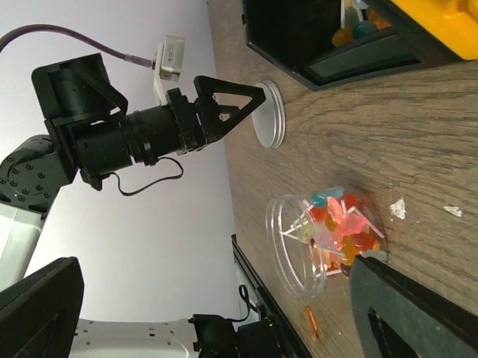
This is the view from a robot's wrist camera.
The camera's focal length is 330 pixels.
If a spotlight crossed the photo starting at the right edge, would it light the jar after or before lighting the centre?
before
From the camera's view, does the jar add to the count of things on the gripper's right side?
yes
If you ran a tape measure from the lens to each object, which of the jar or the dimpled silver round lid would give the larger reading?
the dimpled silver round lid
